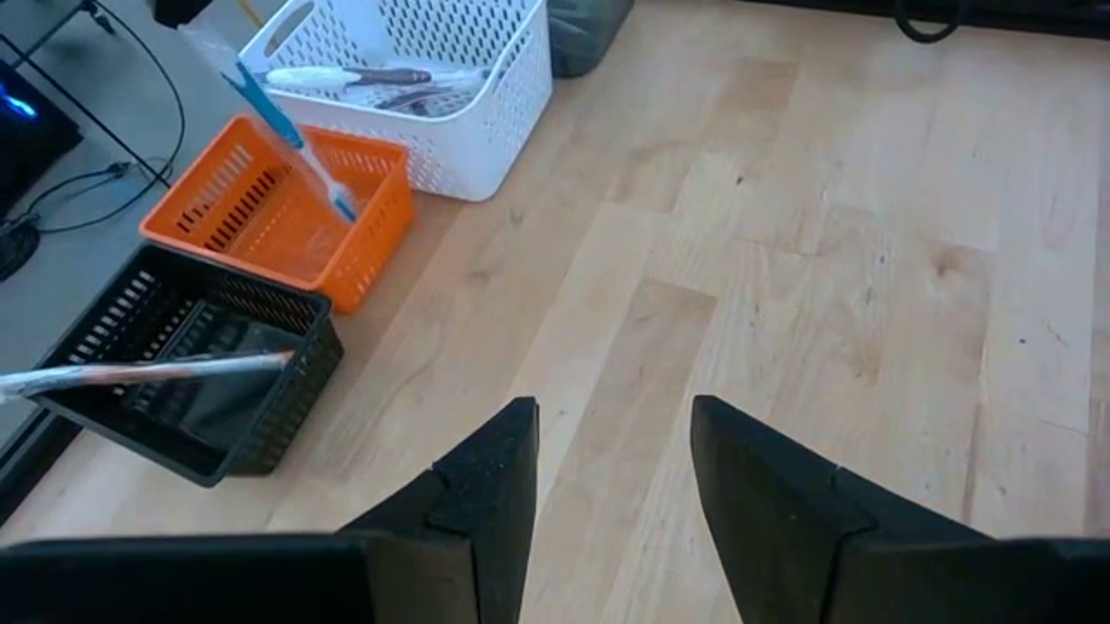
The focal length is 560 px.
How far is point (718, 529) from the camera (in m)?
0.091
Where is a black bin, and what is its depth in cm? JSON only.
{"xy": [179, 309], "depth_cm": 37.5}
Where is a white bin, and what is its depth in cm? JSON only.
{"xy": [476, 33], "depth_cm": 43.4}
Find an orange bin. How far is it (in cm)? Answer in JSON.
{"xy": [240, 214], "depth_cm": 41.3}
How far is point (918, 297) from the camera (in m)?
0.317
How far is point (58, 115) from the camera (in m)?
1.899
